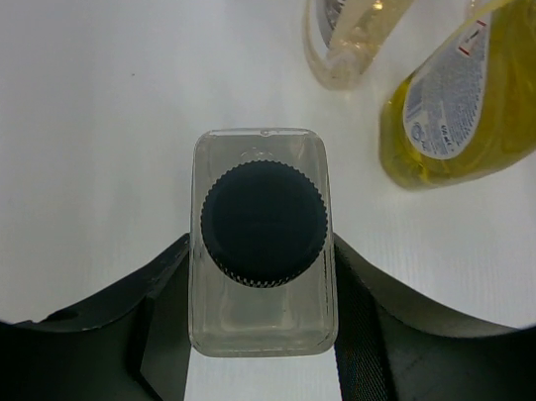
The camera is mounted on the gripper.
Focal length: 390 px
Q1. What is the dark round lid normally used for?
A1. It is used to close a container and keep its contents inside.

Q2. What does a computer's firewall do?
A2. It monitors network traffic and blocks connections that aren't allowed.

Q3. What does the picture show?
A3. A gripper's dark fingers hold a clear rectangular container with a black ridged cap over a white surface, with a yellow bottle and another clear container nearby.

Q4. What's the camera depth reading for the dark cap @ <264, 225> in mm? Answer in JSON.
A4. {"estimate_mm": 103}

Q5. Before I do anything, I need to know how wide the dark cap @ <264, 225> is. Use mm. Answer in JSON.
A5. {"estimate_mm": 34}

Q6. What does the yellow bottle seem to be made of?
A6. It seems to be made of see-through plastic.

